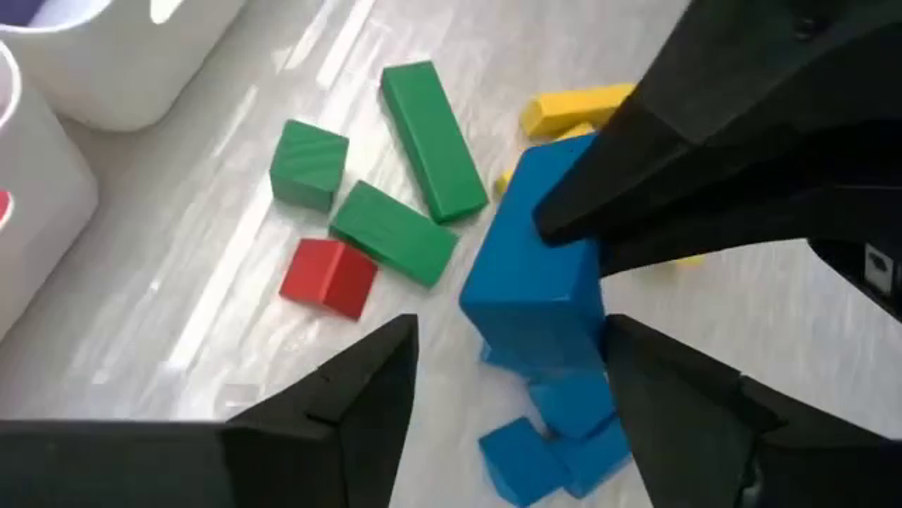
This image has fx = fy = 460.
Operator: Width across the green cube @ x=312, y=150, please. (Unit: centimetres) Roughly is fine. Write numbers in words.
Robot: Three centimetres.
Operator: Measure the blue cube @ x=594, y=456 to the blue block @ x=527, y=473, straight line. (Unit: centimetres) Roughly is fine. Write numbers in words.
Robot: Three centimetres.
